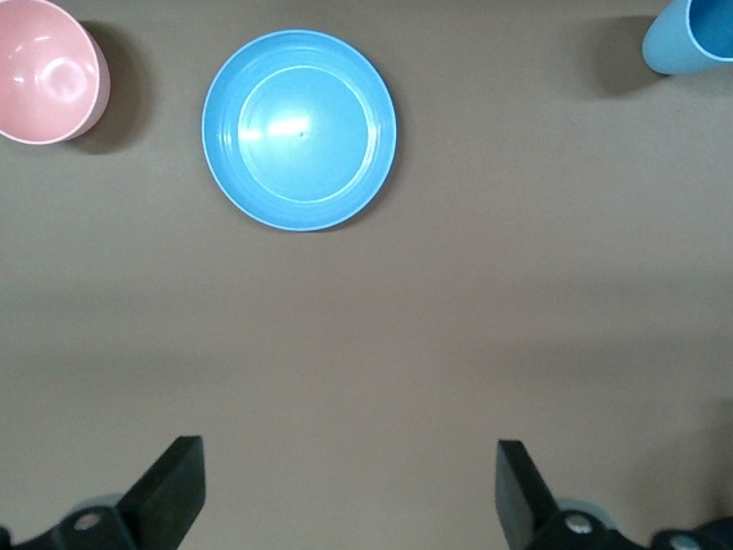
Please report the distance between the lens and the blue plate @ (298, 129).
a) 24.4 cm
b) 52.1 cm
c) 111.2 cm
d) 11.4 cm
b
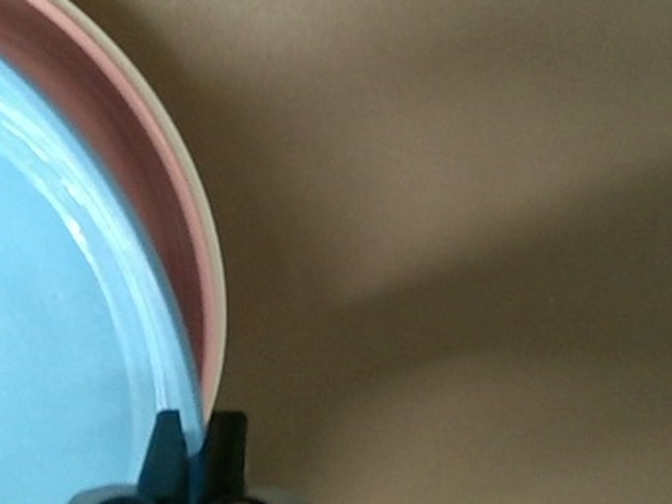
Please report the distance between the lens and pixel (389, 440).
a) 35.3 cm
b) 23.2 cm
b
